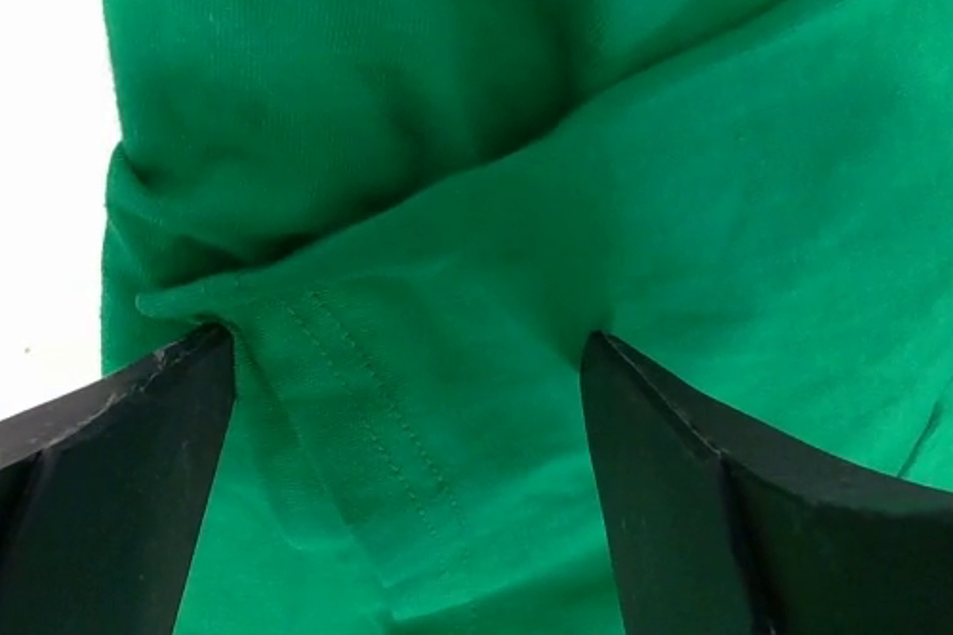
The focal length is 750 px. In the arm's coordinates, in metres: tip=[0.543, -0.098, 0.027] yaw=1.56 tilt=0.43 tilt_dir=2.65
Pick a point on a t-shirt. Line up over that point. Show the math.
T-shirt: at (589, 79)
Spot straight below the gripper: (406, 340)
Gap right in the image ≈ 0.032 m
Gap up in the image ≈ 0.051 m
Image right, in the arm's axes = (cos(yaw), sin(yaw)) = (cos(1.56), sin(1.56)) = (0.011, 1.000)
Image up, in the arm's axes = (-sin(yaw), cos(yaw)) = (-1.000, 0.011)
Move = gap right × image right + gap up × image up = 0.032 × (0.011, 1.000) + 0.051 × (-1.000, 0.011) = (-0.051, 0.033) m
Target = tip + move = (0.543, -0.098) + (-0.051, 0.033) = (0.492, -0.065) m
Length of the move = √((-0.051)² + 0.033²) = 0.061 m
Lined up to begin with (within 0.02 m)? 0.061 ≥ 0.02, so no
